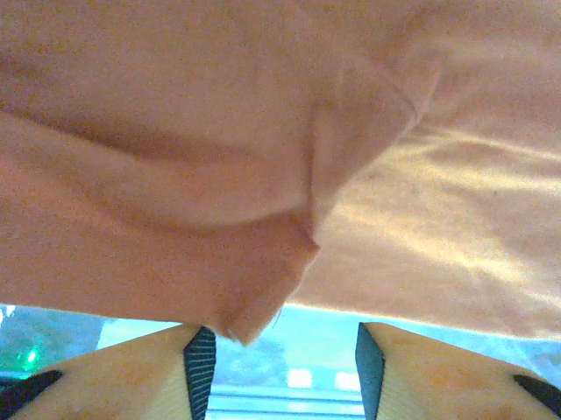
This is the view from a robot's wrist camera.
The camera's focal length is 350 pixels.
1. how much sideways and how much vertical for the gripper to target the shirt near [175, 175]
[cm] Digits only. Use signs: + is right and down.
[-3.1, -3.4]
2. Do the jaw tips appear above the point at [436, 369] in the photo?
yes
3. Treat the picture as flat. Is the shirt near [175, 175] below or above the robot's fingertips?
above
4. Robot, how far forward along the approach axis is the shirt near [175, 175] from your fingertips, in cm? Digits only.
2.0
